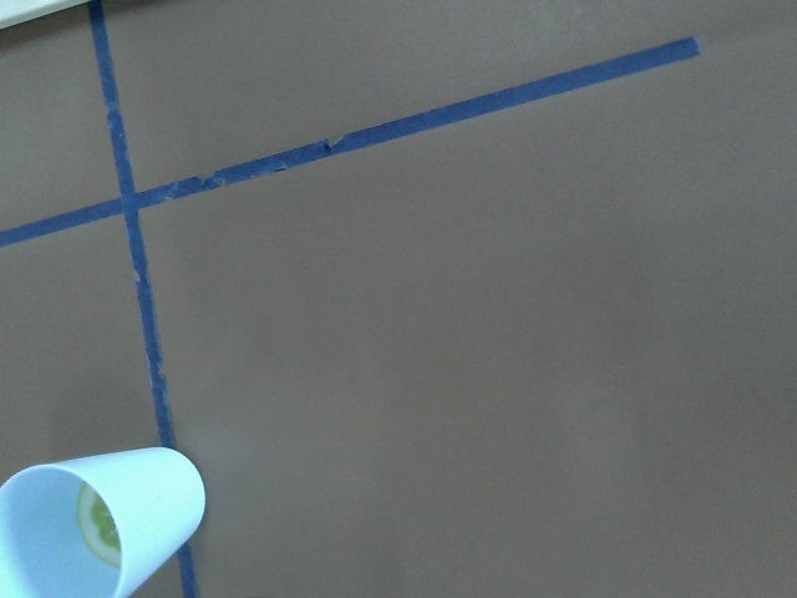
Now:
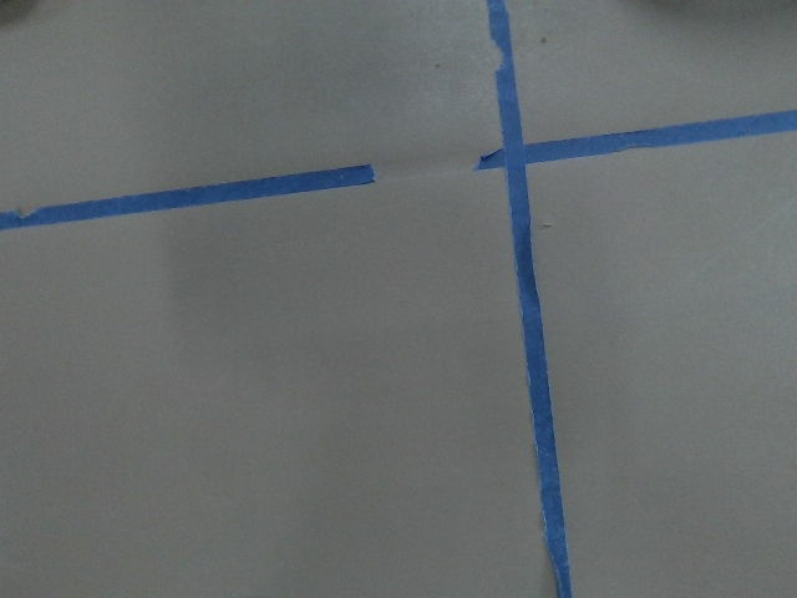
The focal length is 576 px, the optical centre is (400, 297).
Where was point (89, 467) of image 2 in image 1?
[428, 379]
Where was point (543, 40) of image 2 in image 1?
out of view
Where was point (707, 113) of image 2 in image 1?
out of view
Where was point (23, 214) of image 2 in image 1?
[331, 143]
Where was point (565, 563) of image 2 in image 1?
out of view
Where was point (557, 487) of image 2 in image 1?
out of view
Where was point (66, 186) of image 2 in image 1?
[369, 110]
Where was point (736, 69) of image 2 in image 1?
out of view
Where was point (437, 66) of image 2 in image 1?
out of view
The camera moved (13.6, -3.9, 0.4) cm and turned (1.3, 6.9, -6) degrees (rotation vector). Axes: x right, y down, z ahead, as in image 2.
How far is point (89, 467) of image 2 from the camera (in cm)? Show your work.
Match in image 1: (428, 379)
Lens distortion: small
Corrected for the turn = (428, 379) rotated by (-1.3, -6.9, 6) degrees = (349, 391)
Parallax in x = 349 − 89 = 260 px
Pixels from centre = 349 − 400 = -51 px
Depth = (focal length × move right − pixels from centre × move ahead) ÷ parallax = (576 × 13.6 − (-51) × 0.4) ÷ 260 = (7833.6 − (-20.4)) ÷ 260 = 7854 ÷ 260 = 30.2 cm
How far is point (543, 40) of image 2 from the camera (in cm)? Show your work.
Match in image 1: out of view, so can't triangulate
Depth by eye ≈ 29.5 cm
